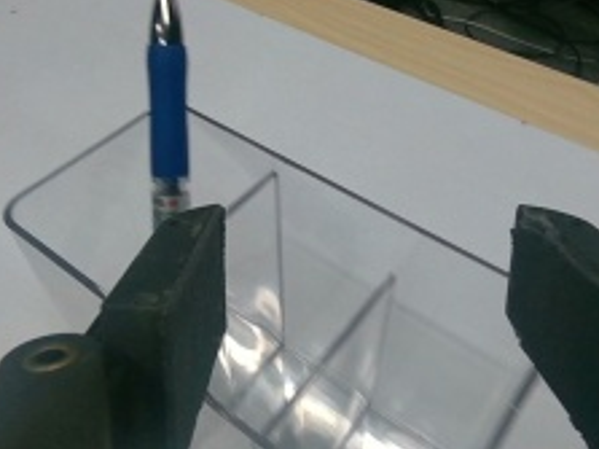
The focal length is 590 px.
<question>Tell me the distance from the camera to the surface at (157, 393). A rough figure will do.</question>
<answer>about 70 mm</answer>
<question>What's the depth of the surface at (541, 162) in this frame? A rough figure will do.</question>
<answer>about 306 mm</answer>
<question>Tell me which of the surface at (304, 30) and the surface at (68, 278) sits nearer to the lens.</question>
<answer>the surface at (68, 278)</answer>
